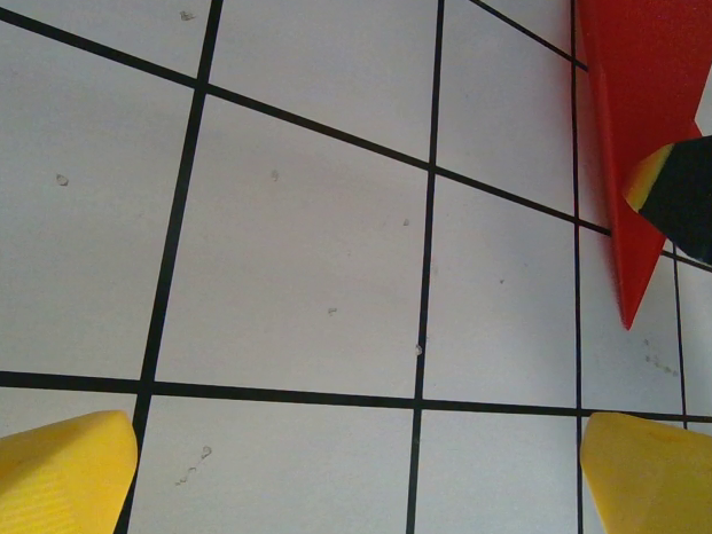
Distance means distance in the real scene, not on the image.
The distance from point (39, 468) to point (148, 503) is 72 mm.
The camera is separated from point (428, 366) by 183 mm.
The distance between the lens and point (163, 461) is 131 mm.
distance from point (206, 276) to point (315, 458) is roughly 72 mm
